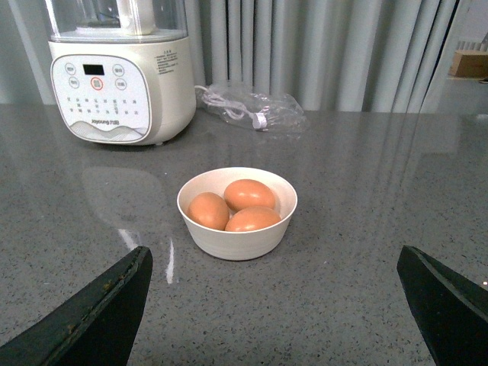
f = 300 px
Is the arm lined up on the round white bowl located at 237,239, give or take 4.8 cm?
no

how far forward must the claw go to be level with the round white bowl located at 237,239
around 5.1 in

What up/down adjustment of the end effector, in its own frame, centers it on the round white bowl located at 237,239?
4.0 in down

